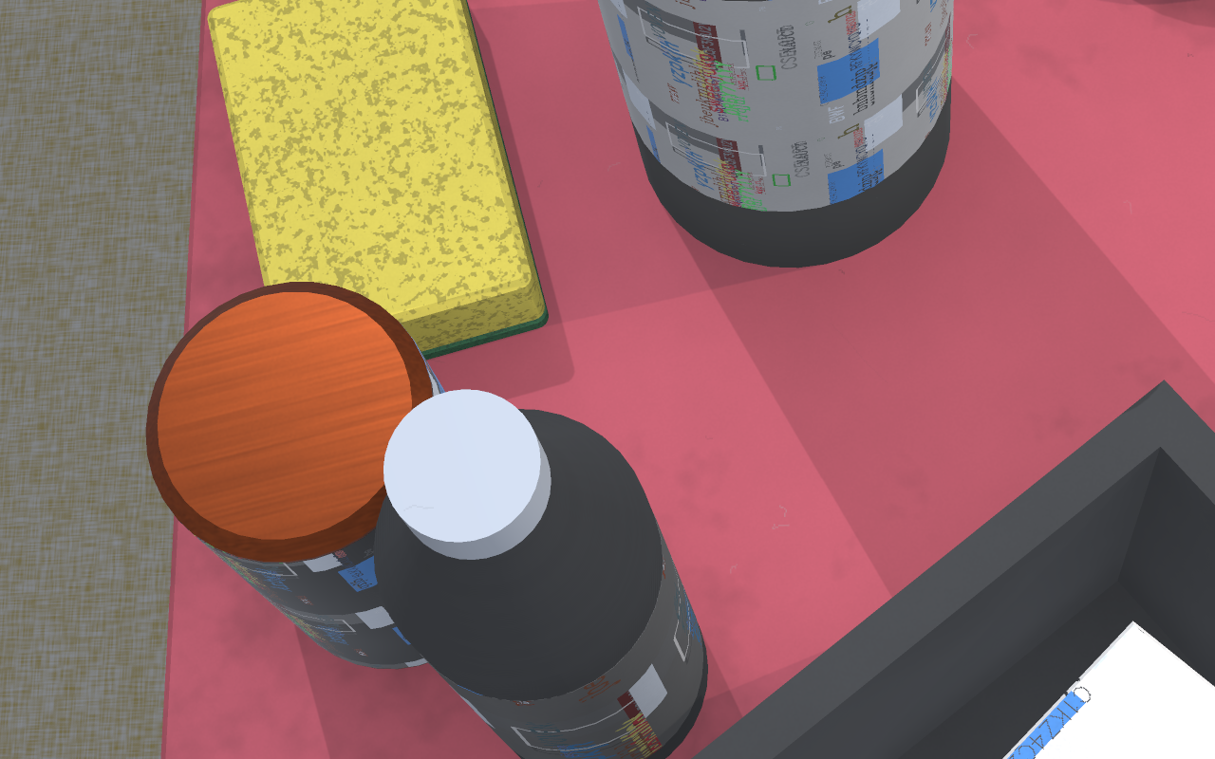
between the sponge at (379, 161) and the bottle at (537, 581) which is further from camera
The sponge.

between the can at (292, 452) and the point at (665, 525) which is further from camera
The point at (665, 525).

between the point at (506, 280) and the point at (61, 734) which is further from camera
The point at (61, 734).

